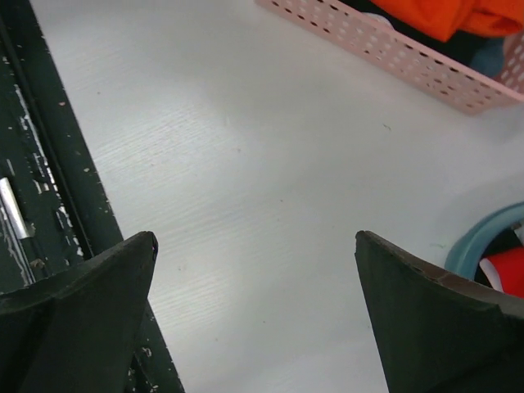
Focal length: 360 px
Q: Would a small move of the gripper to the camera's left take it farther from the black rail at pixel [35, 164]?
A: No.
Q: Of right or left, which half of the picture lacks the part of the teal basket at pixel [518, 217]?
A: Left.
